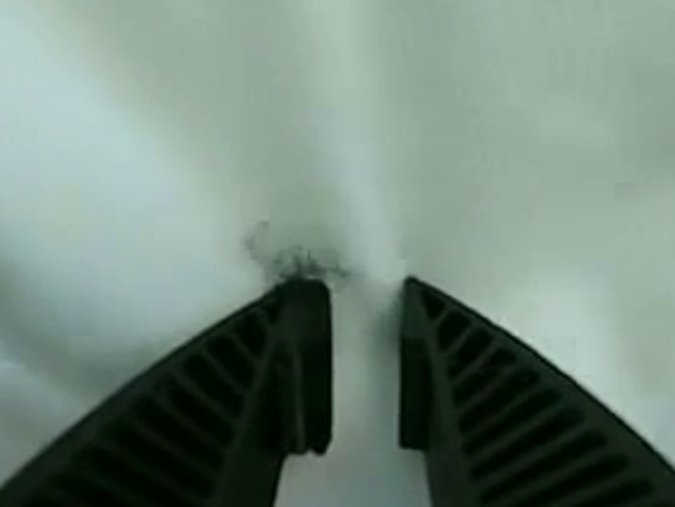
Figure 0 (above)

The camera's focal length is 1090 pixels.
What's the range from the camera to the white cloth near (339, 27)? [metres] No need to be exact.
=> Maybe 0.14 m.
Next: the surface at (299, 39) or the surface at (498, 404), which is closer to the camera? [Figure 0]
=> The surface at (498, 404).
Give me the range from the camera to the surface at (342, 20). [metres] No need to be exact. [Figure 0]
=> Estimated at 0.14 m.
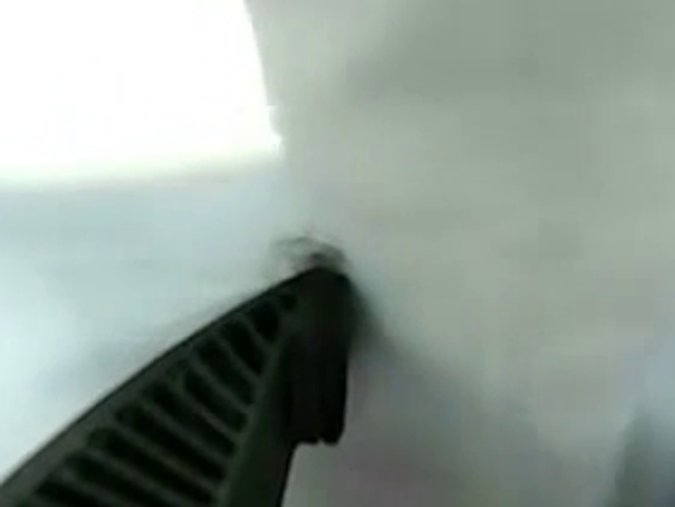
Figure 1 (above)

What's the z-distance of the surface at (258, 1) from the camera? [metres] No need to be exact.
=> Looks like 0.13 m.
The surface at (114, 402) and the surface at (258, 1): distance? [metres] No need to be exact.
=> I get 0.05 m.
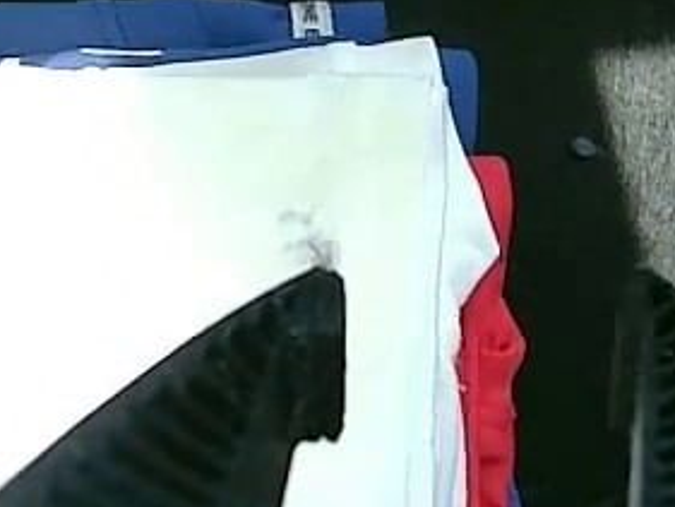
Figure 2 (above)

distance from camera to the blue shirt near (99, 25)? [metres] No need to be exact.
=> Depth: 0.28 m.
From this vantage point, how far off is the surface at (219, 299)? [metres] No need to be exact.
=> I'd estimate 0.24 m.
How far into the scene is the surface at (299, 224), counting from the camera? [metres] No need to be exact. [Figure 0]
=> The depth is 0.15 m.
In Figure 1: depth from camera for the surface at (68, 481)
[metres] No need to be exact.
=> I'd say 0.12 m.
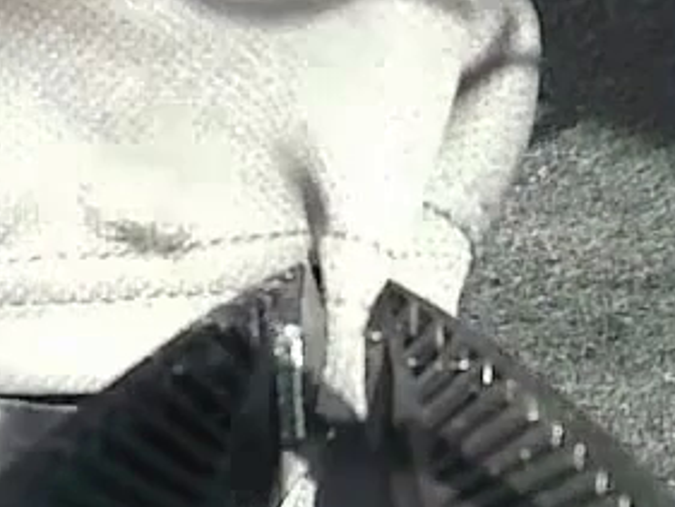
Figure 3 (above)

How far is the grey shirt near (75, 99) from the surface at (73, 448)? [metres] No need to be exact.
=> ~0.05 m
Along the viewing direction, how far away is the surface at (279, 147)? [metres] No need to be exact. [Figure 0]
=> About 0.15 m from the camera.
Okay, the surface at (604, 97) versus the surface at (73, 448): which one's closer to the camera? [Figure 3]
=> The surface at (73, 448), I think.
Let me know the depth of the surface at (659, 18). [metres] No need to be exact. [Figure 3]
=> The camera is 0.17 m from the surface at (659, 18).
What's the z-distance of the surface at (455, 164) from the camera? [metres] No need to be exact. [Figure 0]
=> 0.15 m.
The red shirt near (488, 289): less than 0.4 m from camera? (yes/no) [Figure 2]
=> Yes
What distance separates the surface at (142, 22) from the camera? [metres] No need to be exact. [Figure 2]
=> Somewhere near 0.28 m.
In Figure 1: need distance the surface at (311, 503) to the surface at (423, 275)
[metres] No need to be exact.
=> They're about 0.04 m apart.
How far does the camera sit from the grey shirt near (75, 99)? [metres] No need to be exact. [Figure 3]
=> The grey shirt near (75, 99) sits about 0.14 m away.
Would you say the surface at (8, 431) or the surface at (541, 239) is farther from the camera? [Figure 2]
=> The surface at (541, 239) is the farther one.
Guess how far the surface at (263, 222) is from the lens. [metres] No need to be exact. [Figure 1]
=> 0.15 m.
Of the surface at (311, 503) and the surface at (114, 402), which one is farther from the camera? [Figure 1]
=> That's the surface at (311, 503).
